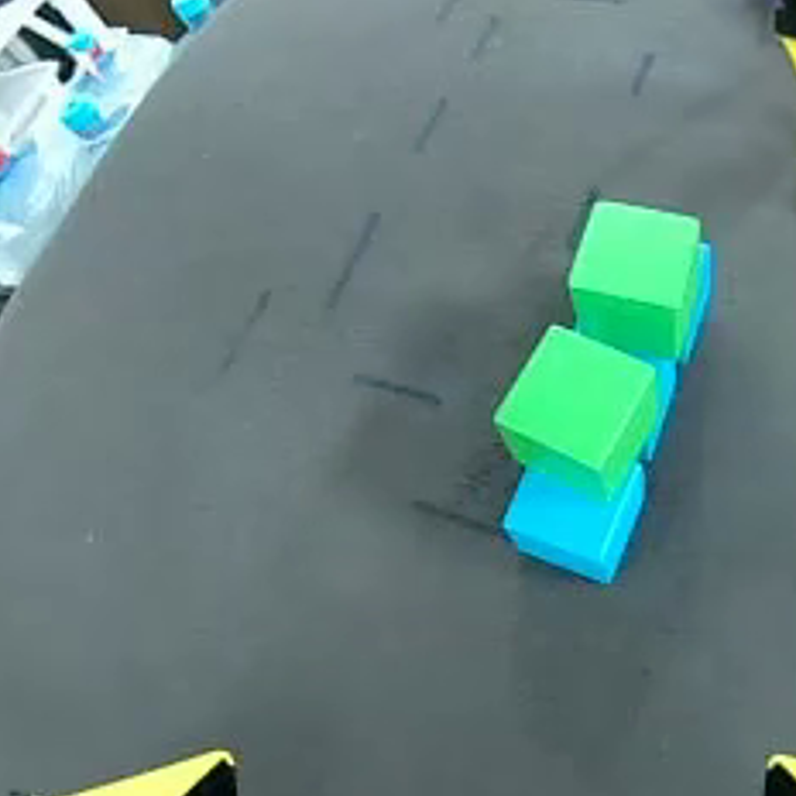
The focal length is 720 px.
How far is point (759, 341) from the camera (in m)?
0.227
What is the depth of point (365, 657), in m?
0.225
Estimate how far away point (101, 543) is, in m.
0.262
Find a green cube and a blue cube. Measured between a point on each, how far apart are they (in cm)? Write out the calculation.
Green cube: at (636, 272), depth ≈ 17.7 cm
Blue cube: at (574, 530), depth ≈ 19.2 cm
Offset across the image ≈ 6.8 cm
Depth offset = 19.2 - 17.7 = 1.5 cm
Distance = √(offset across the image² + depth offset²) = √(6.8² + 1.5²) = 7.0 cm
